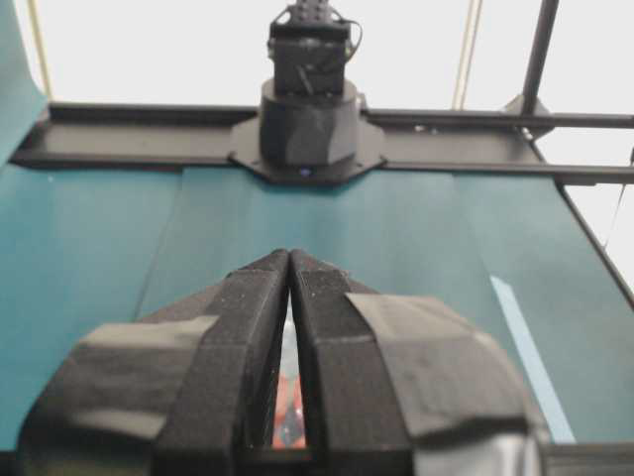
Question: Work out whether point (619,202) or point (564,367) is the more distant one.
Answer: point (619,202)

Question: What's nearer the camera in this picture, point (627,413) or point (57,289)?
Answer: point (627,413)

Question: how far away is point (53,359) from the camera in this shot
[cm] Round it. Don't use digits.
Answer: fifty-one centimetres

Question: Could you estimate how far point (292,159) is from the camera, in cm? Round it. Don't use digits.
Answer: seventy-eight centimetres

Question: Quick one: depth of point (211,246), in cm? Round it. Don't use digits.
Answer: sixty-five centimetres

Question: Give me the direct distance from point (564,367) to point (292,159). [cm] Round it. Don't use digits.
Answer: forty centimetres

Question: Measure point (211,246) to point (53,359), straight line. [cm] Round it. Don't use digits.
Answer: twenty centimetres

